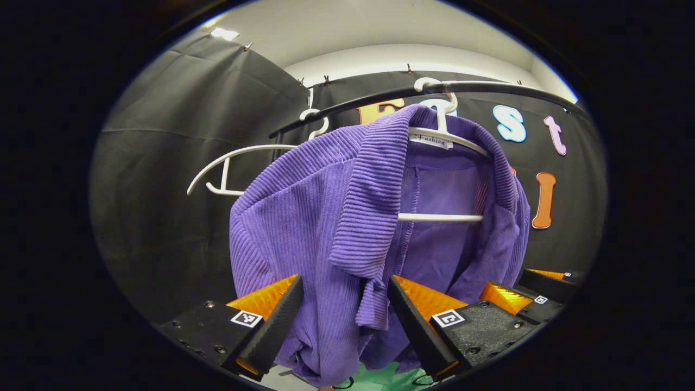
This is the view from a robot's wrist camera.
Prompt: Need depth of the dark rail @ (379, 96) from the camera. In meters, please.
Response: 0.203 meters

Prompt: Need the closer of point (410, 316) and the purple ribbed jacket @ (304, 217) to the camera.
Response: point (410, 316)

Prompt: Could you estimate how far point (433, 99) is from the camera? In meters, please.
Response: 0.676 meters

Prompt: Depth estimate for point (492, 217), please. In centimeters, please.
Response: 14.3 centimeters

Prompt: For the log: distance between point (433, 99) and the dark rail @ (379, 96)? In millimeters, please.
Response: 743 millimeters

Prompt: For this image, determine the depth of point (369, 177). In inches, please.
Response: 4.7 inches

